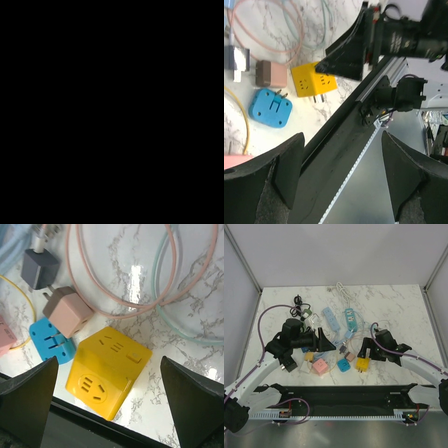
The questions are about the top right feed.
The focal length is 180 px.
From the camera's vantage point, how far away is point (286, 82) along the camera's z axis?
0.322 meters

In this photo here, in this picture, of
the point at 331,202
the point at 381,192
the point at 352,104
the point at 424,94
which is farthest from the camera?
the point at 381,192

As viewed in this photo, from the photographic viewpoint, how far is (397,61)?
0.701 meters

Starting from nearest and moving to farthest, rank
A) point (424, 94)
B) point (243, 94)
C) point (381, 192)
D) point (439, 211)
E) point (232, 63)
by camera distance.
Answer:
point (439, 211) → point (232, 63) → point (243, 94) → point (424, 94) → point (381, 192)

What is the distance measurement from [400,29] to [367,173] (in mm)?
406

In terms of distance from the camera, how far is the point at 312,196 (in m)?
0.386

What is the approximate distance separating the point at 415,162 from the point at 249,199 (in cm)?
6.9

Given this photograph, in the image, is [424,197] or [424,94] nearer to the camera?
[424,197]

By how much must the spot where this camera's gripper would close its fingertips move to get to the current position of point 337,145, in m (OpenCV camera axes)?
(-0.001, 0.063, 0.296)

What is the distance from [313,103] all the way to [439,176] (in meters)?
0.351

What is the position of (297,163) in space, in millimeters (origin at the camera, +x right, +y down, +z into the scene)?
(-26, 35, 127)

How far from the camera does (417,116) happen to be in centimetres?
82.9

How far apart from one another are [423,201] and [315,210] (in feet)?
1.227

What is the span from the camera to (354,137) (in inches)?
19.30

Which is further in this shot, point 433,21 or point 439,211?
point 433,21

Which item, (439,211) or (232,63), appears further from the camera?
(232,63)

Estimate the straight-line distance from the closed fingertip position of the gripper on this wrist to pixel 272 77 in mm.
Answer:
203

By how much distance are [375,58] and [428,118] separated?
76.4 centimetres

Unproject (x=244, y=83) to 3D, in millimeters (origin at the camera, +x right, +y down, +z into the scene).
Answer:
(-146, -45, 297)

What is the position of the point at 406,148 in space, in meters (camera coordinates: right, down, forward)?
(0.041, 0.021, 0.104)

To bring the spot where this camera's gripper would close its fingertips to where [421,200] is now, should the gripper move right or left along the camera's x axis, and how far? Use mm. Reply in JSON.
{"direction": "right", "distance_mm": 29}

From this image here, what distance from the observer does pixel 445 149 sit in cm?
377.6

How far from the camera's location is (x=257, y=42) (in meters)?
0.313

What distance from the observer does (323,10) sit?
1.395ft

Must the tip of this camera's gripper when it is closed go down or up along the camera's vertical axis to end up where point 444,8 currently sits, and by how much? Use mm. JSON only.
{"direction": "up", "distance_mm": 143}

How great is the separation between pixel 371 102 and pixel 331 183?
0.841 ft

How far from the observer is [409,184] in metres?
0.082
